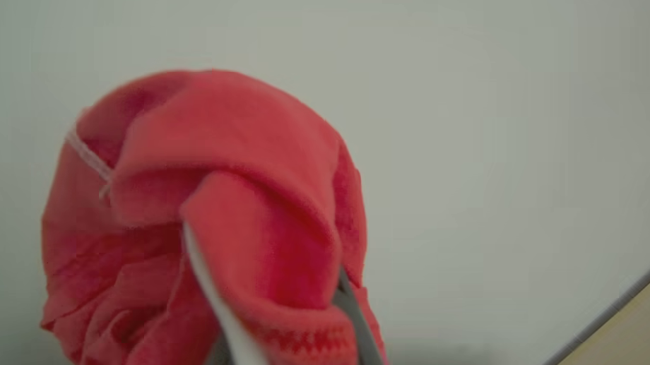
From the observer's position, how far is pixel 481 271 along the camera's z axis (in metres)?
0.480

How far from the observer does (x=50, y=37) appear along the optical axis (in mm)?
207

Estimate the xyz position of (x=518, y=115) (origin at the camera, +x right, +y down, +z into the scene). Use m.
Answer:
(0.193, -0.067, 0.363)

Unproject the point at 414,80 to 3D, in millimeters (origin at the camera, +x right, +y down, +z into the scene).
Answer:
(74, -86, 306)

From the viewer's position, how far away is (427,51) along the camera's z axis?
29.8cm

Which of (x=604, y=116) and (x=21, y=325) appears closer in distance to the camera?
(x=21, y=325)

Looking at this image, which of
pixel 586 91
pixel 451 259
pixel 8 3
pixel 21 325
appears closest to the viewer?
pixel 8 3

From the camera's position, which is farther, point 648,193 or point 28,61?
point 648,193

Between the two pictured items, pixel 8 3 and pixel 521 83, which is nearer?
pixel 8 3

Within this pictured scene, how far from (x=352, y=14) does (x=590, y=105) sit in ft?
0.995

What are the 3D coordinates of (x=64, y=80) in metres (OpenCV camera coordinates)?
(-0.174, -0.069, 0.220)

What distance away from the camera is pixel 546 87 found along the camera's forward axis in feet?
1.176

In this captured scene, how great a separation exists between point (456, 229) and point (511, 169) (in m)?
0.089

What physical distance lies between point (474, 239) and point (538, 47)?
0.730 ft

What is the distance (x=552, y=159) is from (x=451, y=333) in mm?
308

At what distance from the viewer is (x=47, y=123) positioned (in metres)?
0.227

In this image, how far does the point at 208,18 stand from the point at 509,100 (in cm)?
28.3

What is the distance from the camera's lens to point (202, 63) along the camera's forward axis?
9.67 inches

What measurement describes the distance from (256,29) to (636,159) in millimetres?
556

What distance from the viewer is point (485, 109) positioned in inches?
13.60

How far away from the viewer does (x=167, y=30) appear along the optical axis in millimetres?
229

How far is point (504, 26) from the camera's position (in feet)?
1.017

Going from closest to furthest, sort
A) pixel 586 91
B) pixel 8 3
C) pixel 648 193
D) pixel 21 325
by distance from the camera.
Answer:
pixel 8 3, pixel 21 325, pixel 586 91, pixel 648 193
